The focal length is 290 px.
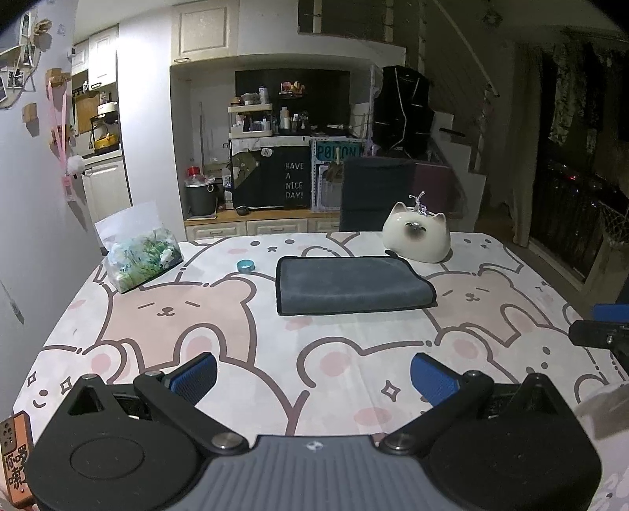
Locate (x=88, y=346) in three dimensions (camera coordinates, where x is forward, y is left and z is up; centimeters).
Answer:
(41.1, 41.1, -10.9)

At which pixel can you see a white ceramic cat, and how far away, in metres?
(417, 236), 0.657 metres

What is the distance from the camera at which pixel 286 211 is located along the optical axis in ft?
7.55

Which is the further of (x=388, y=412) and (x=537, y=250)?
(x=537, y=250)

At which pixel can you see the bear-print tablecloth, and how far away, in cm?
(236, 326), 48.4 cm

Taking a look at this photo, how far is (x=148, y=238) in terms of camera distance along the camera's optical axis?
0.58 meters

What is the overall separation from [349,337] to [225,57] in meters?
2.06

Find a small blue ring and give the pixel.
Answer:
(245, 265)

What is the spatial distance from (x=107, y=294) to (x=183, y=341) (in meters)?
0.27

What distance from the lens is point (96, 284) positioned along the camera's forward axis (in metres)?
0.57

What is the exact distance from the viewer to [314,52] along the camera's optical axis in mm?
1535

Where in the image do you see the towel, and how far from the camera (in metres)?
(350, 284), 0.573 metres

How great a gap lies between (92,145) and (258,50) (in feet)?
5.49

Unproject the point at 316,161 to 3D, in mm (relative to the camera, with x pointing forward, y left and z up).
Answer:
(2055, -19, 932)

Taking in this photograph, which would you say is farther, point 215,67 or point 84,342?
point 215,67

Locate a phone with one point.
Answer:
(16, 456)

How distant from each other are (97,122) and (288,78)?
166.7 centimetres

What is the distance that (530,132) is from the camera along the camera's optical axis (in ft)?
6.80

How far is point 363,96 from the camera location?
1.90 metres

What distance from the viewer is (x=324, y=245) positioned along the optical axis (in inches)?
29.03

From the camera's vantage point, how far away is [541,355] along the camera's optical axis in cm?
42.0

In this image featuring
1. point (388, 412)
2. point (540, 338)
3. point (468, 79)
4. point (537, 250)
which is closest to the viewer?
point (388, 412)
